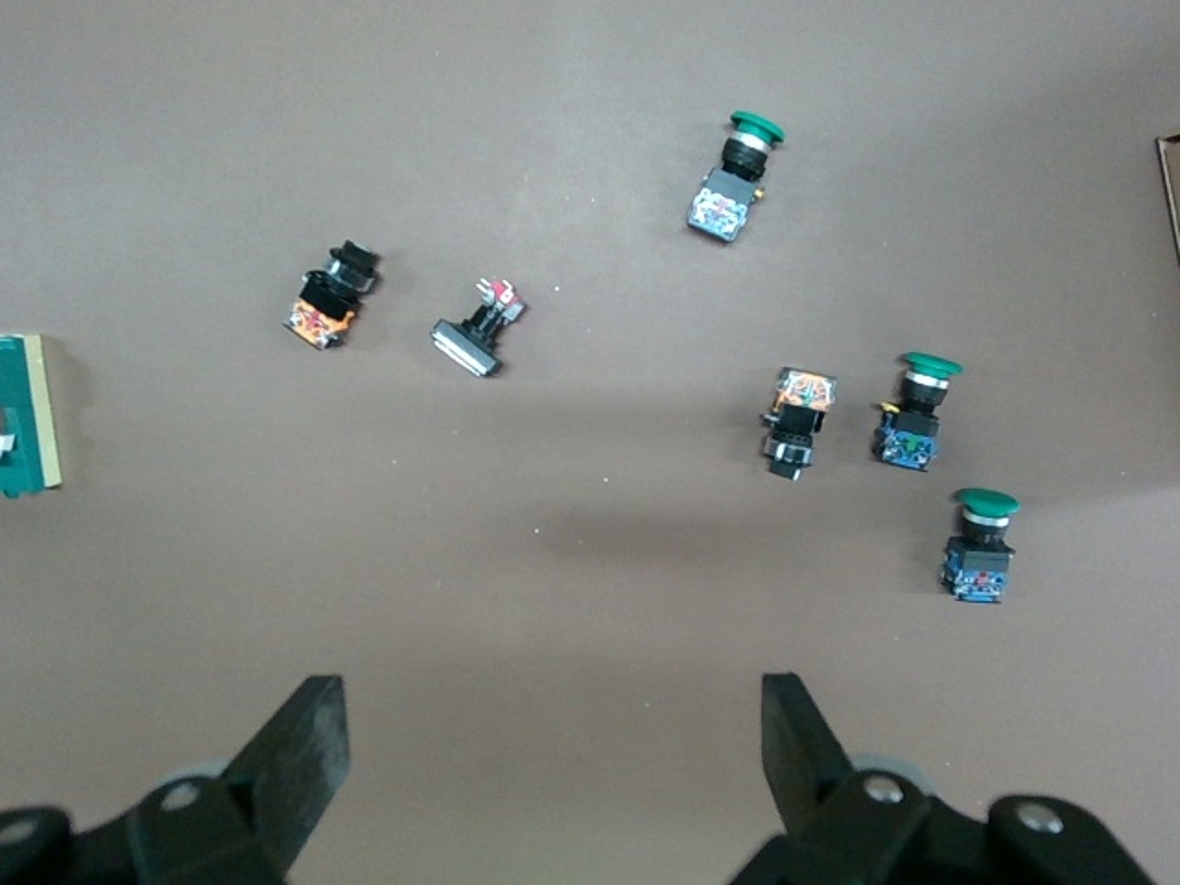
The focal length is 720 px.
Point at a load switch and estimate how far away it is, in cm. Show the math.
Location: (24, 417)
Edge pixels: (31, 334), (31, 493)
Span in the image = 493 − 334 = 159 px
Actual span ≈ 12.3 cm
Depth = focal length × actual span ÷ span in the image = 720 × 12.3 ÷ 159 = 55.7 cm
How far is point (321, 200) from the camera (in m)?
0.515
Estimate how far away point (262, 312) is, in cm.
53.6
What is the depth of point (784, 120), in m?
0.482
